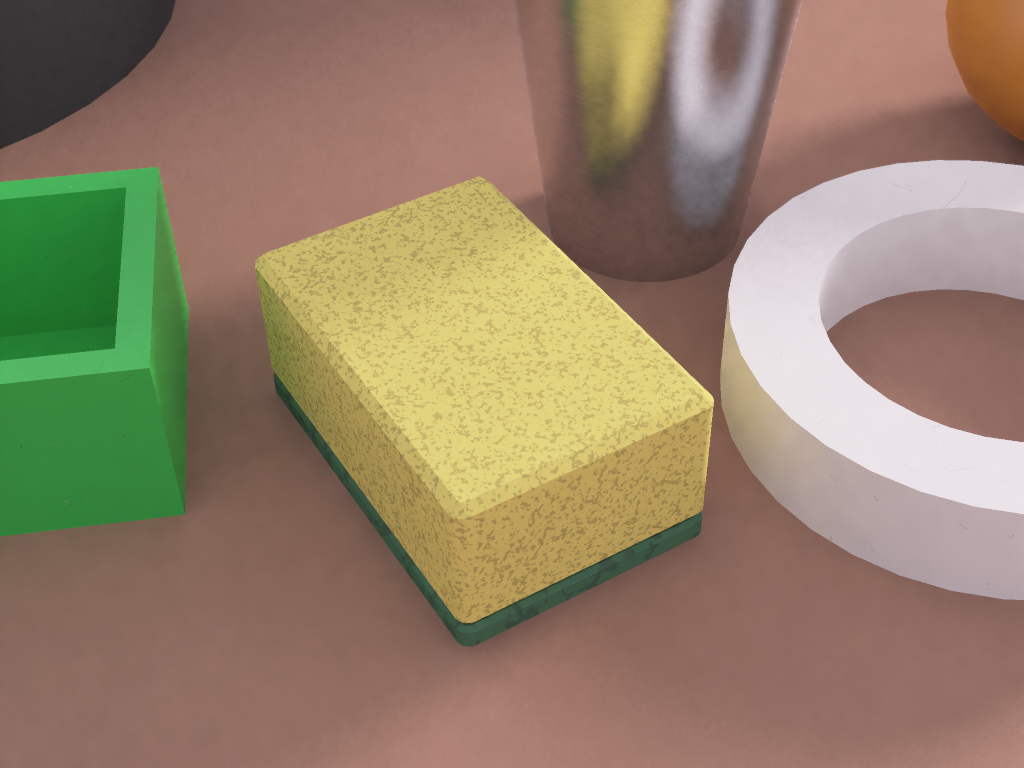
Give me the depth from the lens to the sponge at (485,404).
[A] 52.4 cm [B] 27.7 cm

B

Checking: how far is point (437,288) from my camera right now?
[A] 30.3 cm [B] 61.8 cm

A

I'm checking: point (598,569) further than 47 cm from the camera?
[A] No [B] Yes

A

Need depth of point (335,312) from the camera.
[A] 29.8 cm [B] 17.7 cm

A

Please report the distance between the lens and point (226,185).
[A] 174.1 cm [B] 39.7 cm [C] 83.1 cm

B

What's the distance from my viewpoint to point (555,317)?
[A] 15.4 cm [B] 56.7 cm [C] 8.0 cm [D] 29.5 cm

D

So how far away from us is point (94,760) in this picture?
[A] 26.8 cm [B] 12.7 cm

A

